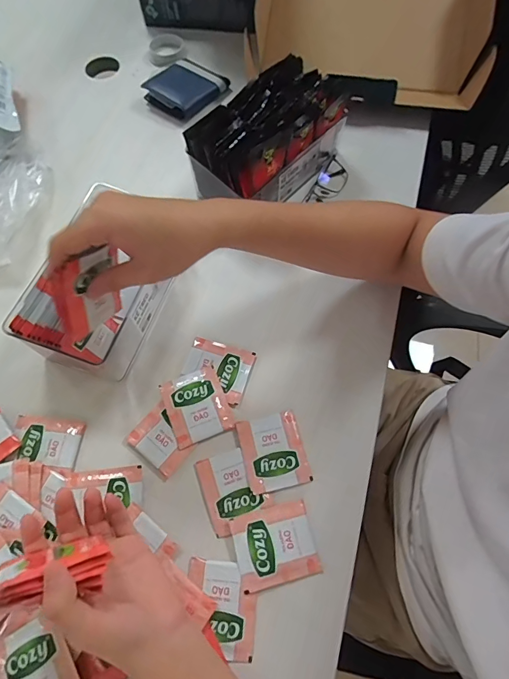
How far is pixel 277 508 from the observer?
39.2 centimetres

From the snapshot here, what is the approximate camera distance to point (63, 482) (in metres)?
0.404

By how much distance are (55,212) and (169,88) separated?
0.268 metres

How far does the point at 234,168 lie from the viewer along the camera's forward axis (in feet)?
1.548

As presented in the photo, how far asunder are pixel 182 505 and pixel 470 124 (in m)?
1.080

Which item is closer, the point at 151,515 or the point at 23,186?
the point at 151,515

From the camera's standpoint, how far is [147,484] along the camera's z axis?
1.325ft

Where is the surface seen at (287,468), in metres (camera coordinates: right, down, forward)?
(0.034, 0.134, 0.407)

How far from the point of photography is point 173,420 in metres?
0.427

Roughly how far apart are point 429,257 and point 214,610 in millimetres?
379

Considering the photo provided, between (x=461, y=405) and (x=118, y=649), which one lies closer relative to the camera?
(x=118, y=649)

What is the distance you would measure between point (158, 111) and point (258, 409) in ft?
1.665

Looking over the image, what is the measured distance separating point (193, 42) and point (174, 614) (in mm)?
833

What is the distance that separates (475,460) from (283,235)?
27.4cm

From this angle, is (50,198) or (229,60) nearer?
(50,198)

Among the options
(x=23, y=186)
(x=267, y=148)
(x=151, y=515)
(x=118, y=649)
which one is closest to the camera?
(x=118, y=649)

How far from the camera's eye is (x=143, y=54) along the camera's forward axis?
69.3 centimetres

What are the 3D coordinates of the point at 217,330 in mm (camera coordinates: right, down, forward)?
(-44, -10, 473)

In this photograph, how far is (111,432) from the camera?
16.84 inches

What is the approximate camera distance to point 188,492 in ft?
1.316

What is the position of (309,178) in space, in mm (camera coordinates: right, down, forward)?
(77, -226, 552)

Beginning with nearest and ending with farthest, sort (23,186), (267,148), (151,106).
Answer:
1. (267,148)
2. (23,186)
3. (151,106)

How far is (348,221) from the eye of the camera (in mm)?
380
